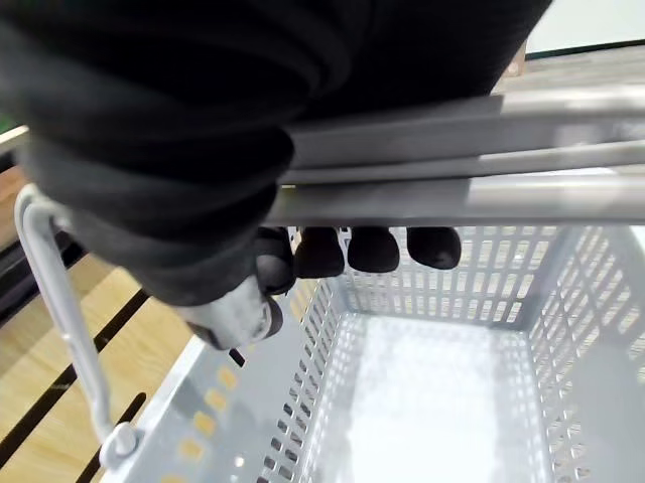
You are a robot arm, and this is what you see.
Query: Need to know the nearer one: the point at 508,331 or the point at 496,464.
Result: Of the point at 508,331 and the point at 496,464, the lower depth value goes to the point at 496,464.
Query: Of the point at 594,123 and the point at 578,342, which has the smaller depth?
Result: In the comparison between the point at 594,123 and the point at 578,342, the closer to the camera is the point at 594,123.
Query: In terms of depth, which comes first from the camera: the point at 387,159 or the point at 400,278?
Result: In the depth comparison of the point at 387,159 and the point at 400,278, the closer one is the point at 387,159.
Query: What distance separates the point at 598,117 from the camera? Roughly is fine.
Result: Measured from the camera, the point at 598,117 is 6 centimetres away.
Query: For the log: distance between the point at 578,342 and the point at 508,331? Roughly is fine.
Result: In the real scene, the point at 578,342 and the point at 508,331 are separated by 10 centimetres, point to point.
Query: how far is it the point at 400,278 to the point at 594,123
Roughly is fine.
Result: Between the point at 400,278 and the point at 594,123, the distance is 29 centimetres.
